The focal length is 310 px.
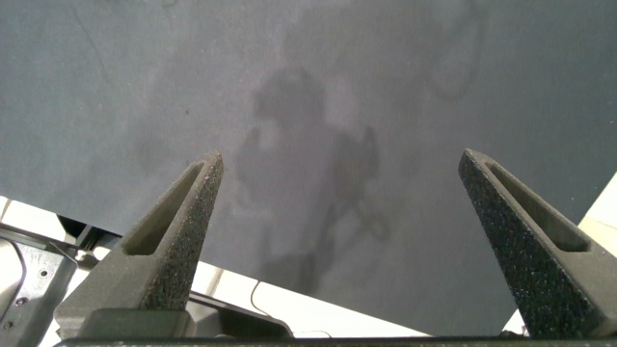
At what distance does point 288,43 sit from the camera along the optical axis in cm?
25.9

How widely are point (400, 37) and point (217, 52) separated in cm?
15.4

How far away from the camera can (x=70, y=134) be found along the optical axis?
10.62 inches

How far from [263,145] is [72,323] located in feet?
0.751

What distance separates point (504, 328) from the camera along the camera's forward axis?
0.365 m

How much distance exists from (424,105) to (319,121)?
96 mm

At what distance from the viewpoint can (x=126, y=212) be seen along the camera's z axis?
0.293 m

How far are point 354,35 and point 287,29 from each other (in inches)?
2.18

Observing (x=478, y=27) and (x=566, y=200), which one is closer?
(x=478, y=27)

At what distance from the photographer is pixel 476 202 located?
115 millimetres

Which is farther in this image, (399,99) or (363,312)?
(363,312)

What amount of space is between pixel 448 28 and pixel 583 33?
12.0 centimetres

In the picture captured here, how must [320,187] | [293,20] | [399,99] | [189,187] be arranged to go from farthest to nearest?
[320,187] > [399,99] > [293,20] > [189,187]

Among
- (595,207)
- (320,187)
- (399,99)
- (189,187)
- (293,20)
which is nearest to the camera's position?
(189,187)

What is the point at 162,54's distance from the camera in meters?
0.256

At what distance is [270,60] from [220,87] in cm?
4.8

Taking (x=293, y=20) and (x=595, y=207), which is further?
(x=595, y=207)

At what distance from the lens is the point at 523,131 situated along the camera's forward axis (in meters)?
0.293

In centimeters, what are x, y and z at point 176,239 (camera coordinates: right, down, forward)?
(-3.6, 1.7, 8.2)

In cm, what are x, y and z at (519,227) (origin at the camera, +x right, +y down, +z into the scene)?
(5.8, 1.5, 8.8)

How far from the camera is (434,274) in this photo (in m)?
0.334

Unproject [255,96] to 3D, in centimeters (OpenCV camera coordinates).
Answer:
(-4.9, -6.7, 27.0)

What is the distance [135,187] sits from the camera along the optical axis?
287mm
